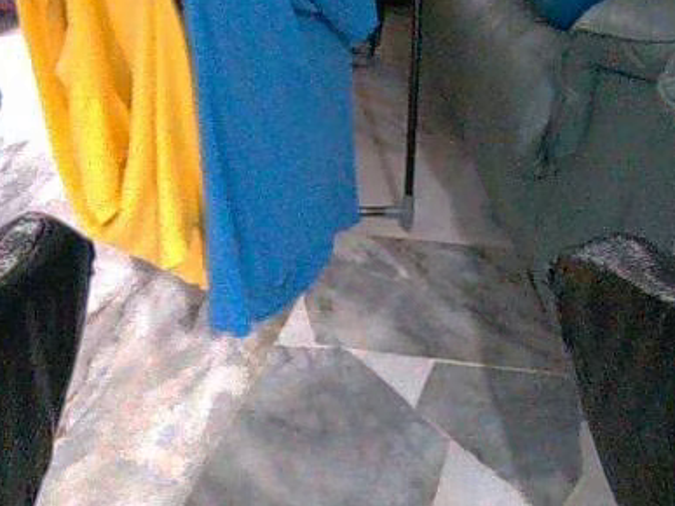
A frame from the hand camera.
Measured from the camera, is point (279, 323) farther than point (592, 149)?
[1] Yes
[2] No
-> 1
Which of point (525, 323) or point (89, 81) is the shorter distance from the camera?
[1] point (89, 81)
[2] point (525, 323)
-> 1
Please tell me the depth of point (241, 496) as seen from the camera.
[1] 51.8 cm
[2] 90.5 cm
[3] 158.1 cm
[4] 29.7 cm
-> 2
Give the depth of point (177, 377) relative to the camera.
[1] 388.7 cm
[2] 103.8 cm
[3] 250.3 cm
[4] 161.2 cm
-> 2
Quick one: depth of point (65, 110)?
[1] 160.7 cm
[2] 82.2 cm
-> 2
